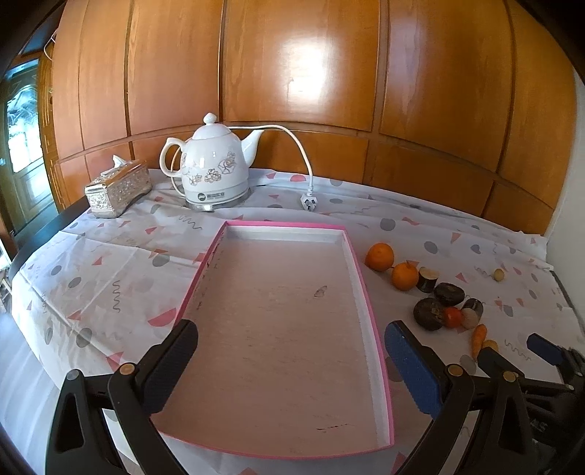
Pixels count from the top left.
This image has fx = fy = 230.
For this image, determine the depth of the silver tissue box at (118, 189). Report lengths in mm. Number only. 412
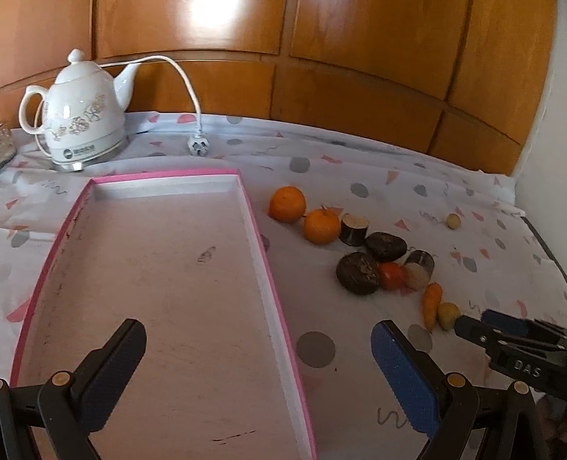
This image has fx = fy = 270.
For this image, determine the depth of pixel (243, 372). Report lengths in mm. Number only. 162
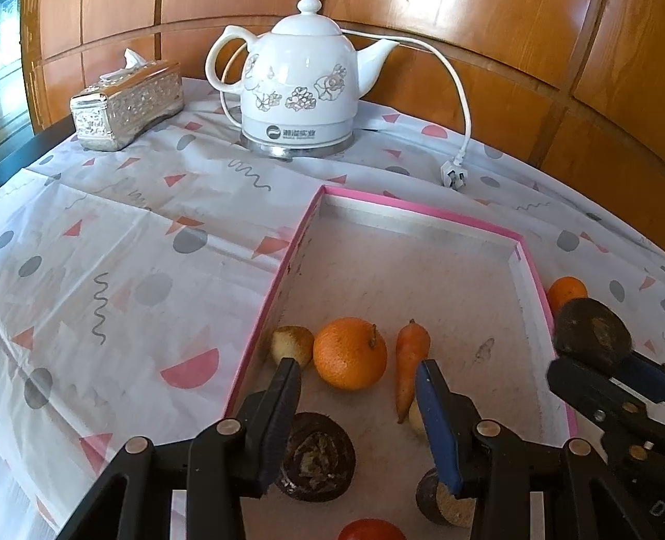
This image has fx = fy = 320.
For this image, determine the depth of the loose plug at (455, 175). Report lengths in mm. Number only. 347
